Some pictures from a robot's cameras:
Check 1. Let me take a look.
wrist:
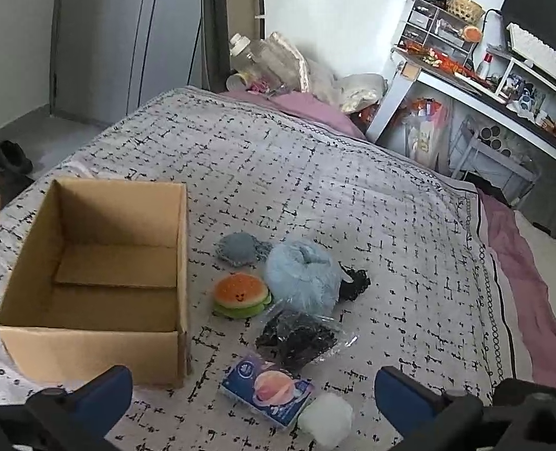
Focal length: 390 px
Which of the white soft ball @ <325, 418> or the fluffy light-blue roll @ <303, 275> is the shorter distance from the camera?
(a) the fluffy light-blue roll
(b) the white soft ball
(b) the white soft ball
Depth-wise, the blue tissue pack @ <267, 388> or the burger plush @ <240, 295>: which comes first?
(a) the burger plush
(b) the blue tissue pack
(b) the blue tissue pack
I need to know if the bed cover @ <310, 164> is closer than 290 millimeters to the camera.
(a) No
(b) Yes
(a) No
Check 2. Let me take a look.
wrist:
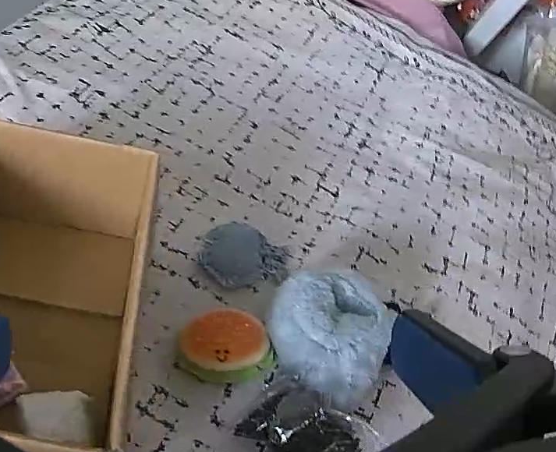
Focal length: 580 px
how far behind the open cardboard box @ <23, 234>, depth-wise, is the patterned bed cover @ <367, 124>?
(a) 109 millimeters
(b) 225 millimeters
(b) 225 millimeters
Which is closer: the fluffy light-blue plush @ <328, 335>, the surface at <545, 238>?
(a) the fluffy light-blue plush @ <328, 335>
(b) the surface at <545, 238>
(a) the fluffy light-blue plush @ <328, 335>
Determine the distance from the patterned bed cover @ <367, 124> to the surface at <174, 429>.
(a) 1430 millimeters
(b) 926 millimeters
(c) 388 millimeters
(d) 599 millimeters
(c) 388 millimeters
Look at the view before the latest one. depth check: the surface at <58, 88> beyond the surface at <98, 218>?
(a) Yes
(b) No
(a) Yes
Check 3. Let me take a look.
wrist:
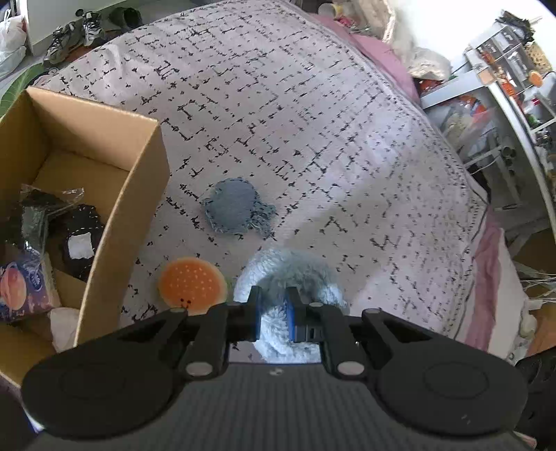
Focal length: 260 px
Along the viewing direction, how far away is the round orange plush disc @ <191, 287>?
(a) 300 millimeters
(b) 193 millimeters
(b) 193 millimeters
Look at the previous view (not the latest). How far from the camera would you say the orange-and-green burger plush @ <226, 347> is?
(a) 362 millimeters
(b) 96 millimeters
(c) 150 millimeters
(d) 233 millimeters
(a) 362 millimeters
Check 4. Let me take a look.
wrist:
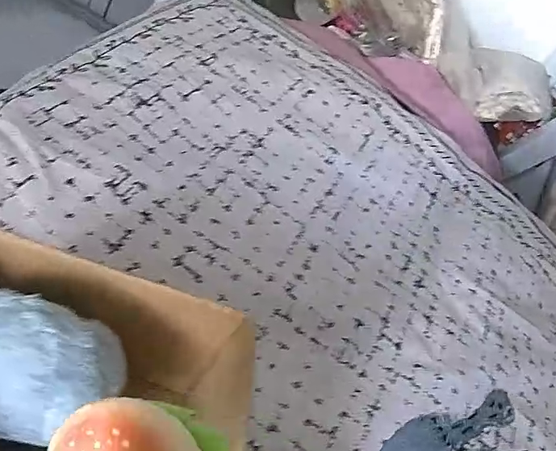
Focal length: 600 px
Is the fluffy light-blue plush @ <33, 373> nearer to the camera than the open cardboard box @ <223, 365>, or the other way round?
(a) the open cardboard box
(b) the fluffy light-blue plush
(b) the fluffy light-blue plush
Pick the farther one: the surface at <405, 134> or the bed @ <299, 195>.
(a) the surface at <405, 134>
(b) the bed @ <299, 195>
(a) the surface at <405, 134>
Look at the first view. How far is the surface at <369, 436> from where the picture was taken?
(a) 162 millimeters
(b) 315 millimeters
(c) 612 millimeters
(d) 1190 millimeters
(b) 315 millimeters
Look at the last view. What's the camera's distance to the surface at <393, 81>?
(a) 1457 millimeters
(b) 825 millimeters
(b) 825 millimeters
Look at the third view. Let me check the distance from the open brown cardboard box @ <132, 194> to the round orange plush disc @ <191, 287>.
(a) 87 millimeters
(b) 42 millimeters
(a) 87 millimeters
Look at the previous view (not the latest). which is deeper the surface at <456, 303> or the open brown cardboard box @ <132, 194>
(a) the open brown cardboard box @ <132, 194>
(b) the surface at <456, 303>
(b) the surface at <456, 303>
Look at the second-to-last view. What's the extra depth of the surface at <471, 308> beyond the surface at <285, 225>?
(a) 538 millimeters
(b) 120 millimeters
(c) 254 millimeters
(b) 120 millimeters
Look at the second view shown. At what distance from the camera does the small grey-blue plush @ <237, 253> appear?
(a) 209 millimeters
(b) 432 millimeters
(b) 432 millimeters
